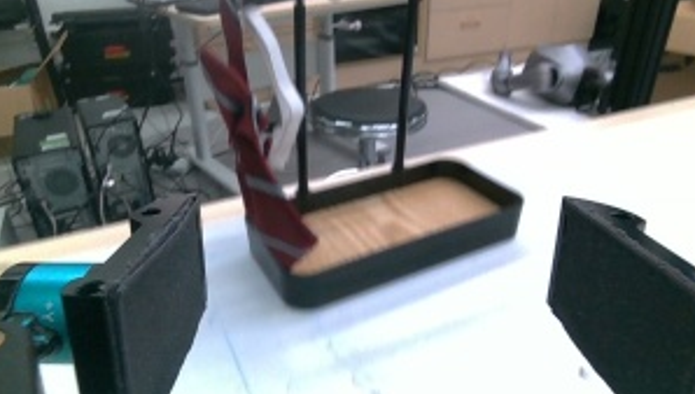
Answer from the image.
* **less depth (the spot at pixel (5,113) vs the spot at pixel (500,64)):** the spot at pixel (5,113)
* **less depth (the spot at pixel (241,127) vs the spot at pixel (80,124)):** the spot at pixel (241,127)
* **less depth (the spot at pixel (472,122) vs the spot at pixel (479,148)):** the spot at pixel (479,148)
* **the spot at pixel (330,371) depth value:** 0.28 m
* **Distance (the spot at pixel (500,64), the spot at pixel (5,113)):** 2.40 m
